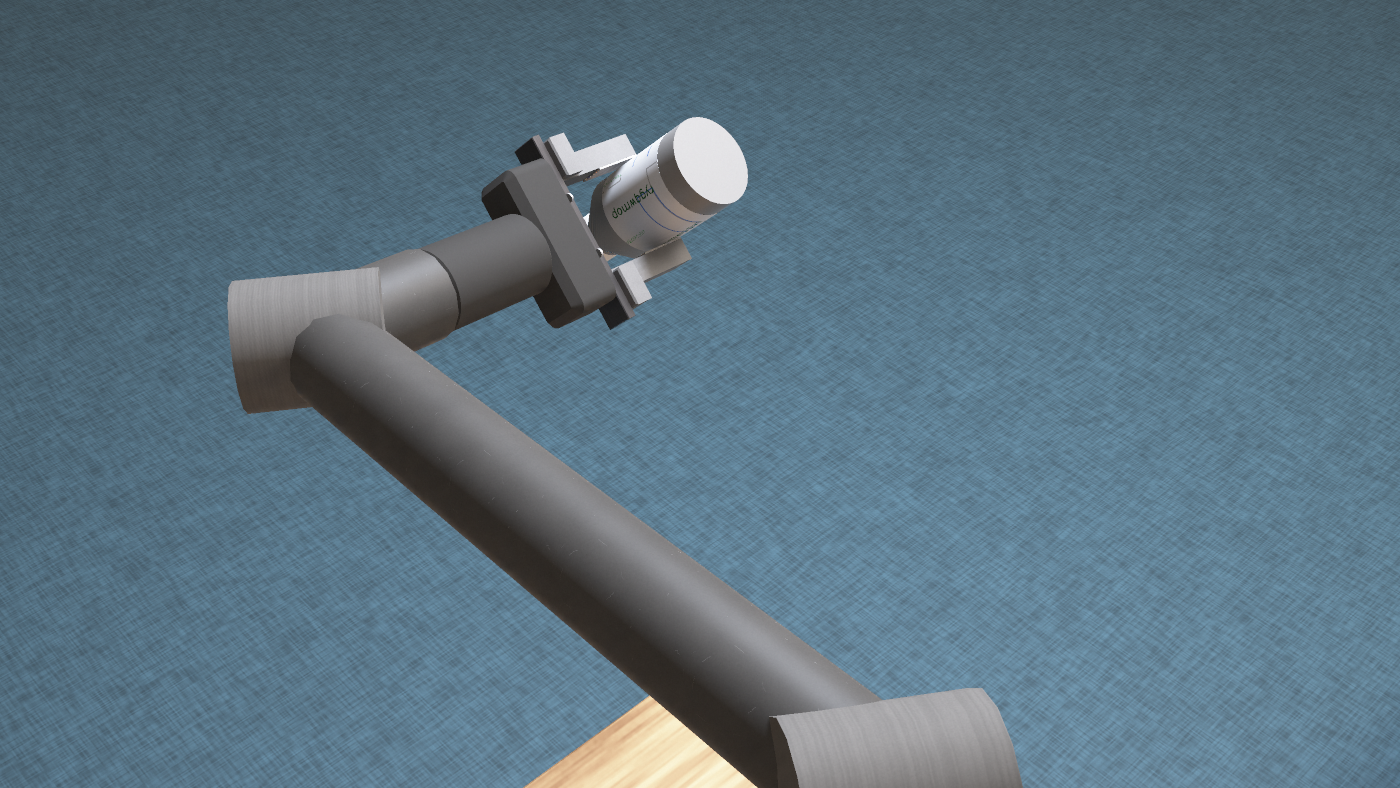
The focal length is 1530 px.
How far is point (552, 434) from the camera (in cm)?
216.7
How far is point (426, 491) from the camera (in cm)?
62.3
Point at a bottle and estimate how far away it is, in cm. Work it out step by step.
Position in the image: (667, 189)
Edge pixels: (640, 153), (689, 229)
Size in pixels = sqrt((689 - 640)**2 + (229 - 153)**2) = 90 px
Actual size ~ 5.0 cm
Depth = focal length * actual size / size in pixels = 1530 * 5.0 / 90 = 85.0 cm
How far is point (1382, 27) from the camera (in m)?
3.154
